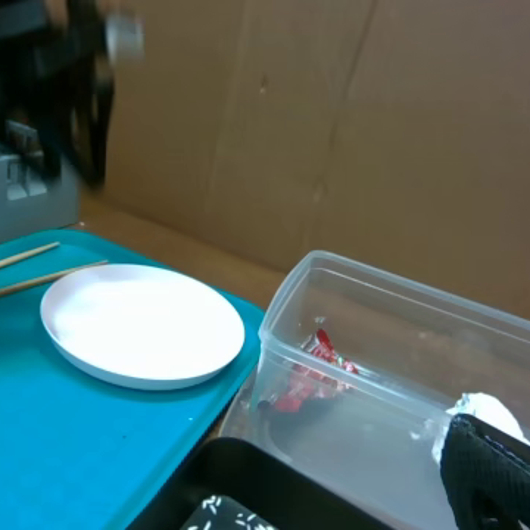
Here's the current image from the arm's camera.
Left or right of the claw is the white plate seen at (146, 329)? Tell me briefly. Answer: Easy: left.
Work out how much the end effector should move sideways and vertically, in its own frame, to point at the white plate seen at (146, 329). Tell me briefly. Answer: Go 0.063 m to the left and 0.170 m down.
